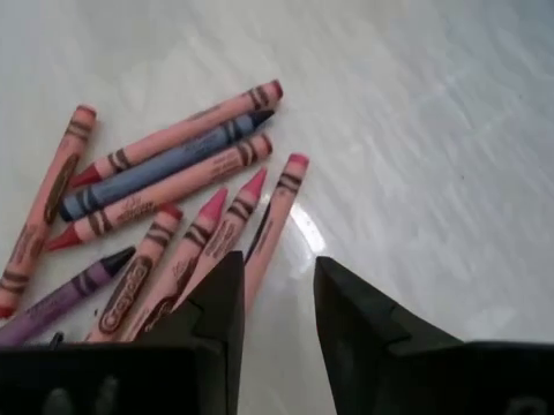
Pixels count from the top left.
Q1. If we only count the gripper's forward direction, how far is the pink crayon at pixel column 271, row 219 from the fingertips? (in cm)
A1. Around 3.1 cm

